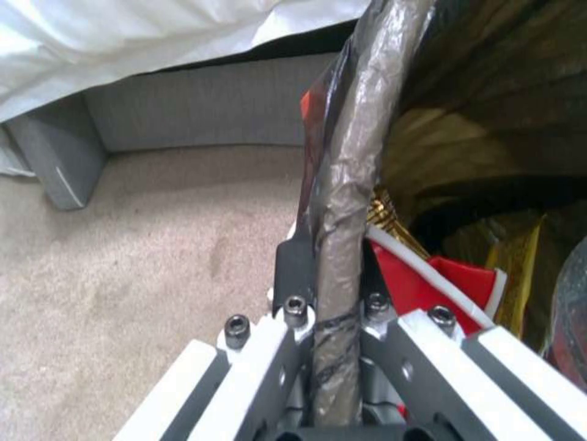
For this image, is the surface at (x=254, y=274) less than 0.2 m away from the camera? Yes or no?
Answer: no
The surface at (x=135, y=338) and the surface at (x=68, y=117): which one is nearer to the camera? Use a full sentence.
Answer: In the comparison between the surface at (x=135, y=338) and the surface at (x=68, y=117), the closer to the camera is the surface at (x=135, y=338).
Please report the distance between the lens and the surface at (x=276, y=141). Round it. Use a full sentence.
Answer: The distance from the camera to the surface at (x=276, y=141) is 0.72 m.
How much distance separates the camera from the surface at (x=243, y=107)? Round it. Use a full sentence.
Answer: Relative to the camera, the surface at (x=243, y=107) sits at a depth of 0.68 m.
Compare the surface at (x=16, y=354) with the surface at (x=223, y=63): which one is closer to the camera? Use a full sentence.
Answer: Of the surface at (x=16, y=354) and the surface at (x=223, y=63), nearest the camera position is the surface at (x=16, y=354).
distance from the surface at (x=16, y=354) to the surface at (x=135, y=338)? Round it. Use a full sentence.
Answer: distance from the surface at (x=16, y=354) to the surface at (x=135, y=338) is roughly 0.18 m
